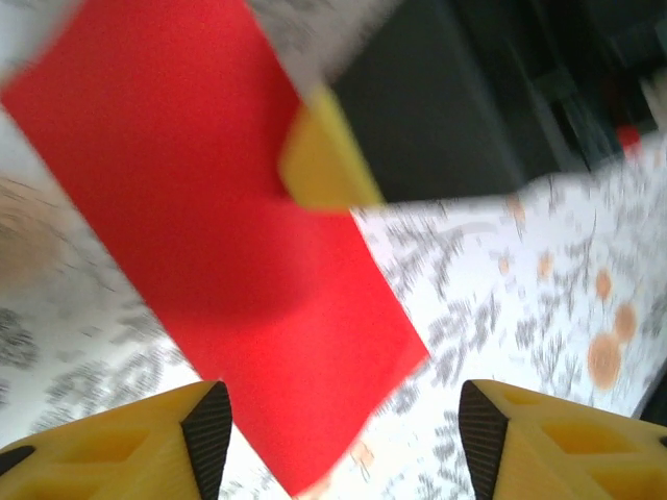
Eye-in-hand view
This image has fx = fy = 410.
1. Are you pointing at the red paper at column 208, row 208 closely enough that the miss is under 20 millimeters?
No.
2. What's the remaining forward stroke to the red paper at column 208, row 208?
91 millimeters.
